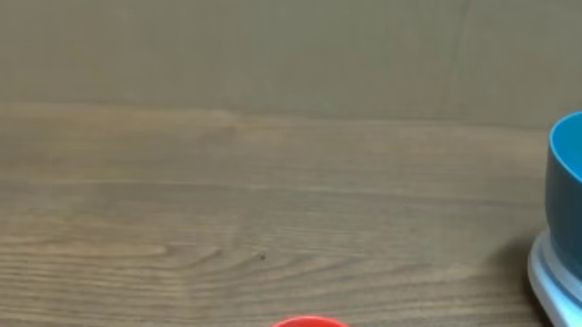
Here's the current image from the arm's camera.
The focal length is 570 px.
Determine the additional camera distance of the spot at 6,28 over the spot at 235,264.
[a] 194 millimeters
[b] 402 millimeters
[a] 194 millimeters
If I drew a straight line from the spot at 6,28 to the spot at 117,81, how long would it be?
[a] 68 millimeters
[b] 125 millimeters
[b] 125 millimeters
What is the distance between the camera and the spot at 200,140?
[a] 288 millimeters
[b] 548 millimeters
[b] 548 millimeters
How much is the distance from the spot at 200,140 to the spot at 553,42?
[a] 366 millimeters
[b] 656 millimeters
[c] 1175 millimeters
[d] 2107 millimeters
[a] 366 millimeters
